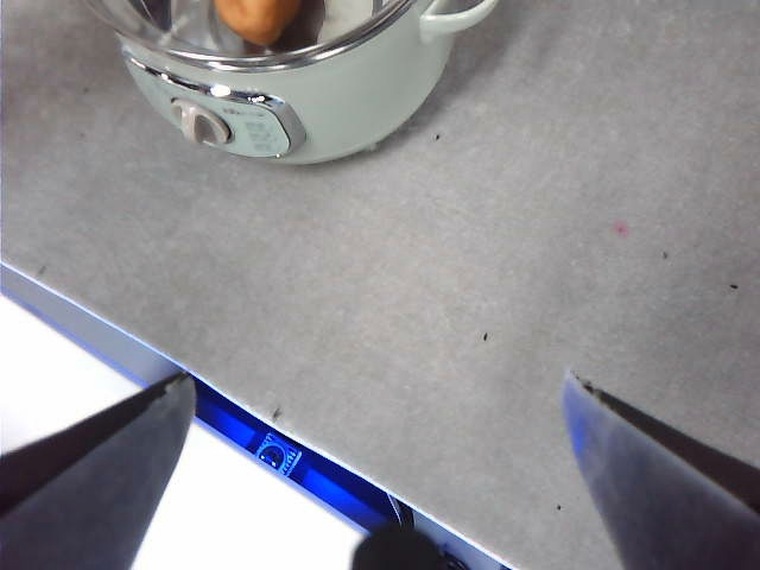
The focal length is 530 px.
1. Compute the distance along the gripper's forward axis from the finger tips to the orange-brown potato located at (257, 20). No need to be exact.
about 28 centimeters
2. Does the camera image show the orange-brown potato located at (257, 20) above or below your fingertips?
above
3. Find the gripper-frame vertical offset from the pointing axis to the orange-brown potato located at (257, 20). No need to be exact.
up: 11 centimeters
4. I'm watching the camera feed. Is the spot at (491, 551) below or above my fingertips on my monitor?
below
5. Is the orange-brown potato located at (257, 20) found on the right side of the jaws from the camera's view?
no
